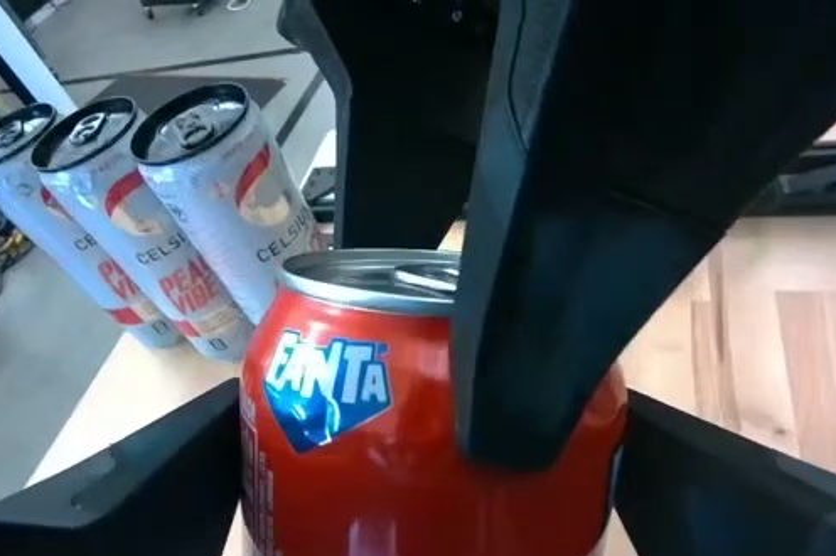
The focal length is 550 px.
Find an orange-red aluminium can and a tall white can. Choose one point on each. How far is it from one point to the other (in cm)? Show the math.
Orange-red aluminium can: pixel (388, 523), depth ≈ 7.0 cm
Tall white can: pixel (204, 145), depth ≈ 21.0 cm
Offset across the image ≈ 11.2 cm
Depth offset = 21.0 - 7.0 = 14.0 cm
Straight-line distance = √(offset across the image² + depth offset²) = √(11.2² + 14.0²) = 17.9 cm
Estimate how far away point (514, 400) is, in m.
0.064
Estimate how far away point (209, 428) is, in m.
0.083
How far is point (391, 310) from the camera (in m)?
0.072
